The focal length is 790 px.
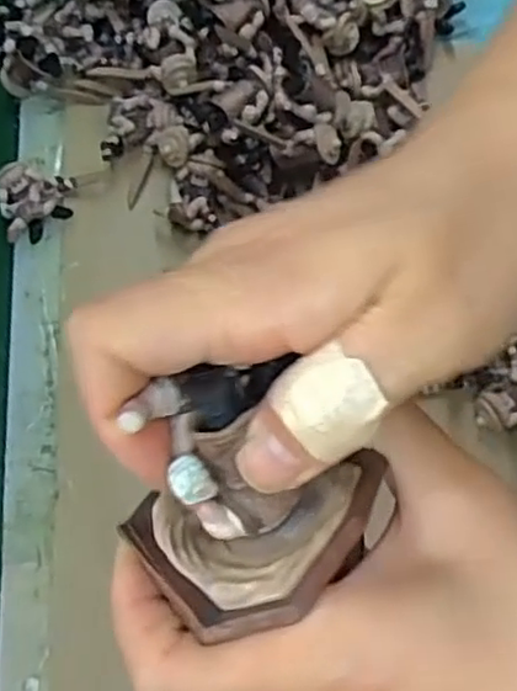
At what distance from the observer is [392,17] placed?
582mm

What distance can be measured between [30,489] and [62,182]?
22.4 centimetres

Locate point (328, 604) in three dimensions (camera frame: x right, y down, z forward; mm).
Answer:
(16, 58, 178)

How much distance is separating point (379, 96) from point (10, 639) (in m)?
0.457

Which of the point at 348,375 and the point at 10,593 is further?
the point at 10,593

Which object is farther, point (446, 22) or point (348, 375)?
point (446, 22)

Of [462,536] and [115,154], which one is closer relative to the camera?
[462,536]

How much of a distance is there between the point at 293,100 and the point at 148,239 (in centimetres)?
16.1

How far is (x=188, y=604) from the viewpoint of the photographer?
18.8 centimetres

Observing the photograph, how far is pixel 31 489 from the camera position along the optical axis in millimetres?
548

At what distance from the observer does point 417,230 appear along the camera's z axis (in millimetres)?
169

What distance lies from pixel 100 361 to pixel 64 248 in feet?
1.505

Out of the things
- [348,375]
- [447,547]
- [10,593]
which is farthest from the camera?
[10,593]

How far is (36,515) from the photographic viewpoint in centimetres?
54.0

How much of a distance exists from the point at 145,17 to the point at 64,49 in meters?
0.069

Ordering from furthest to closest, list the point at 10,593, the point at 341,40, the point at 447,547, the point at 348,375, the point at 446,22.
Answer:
1. the point at 446,22
2. the point at 341,40
3. the point at 10,593
4. the point at 447,547
5. the point at 348,375

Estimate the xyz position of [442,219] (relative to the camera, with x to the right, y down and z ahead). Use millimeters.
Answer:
(41, -28, 174)

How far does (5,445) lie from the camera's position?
56.2cm

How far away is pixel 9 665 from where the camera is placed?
1.667ft

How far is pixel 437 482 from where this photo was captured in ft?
0.655

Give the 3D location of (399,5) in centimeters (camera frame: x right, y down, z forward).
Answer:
(10.4, -25.0, 57.9)

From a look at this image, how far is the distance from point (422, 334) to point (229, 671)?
0.281ft

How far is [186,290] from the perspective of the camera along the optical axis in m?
0.172
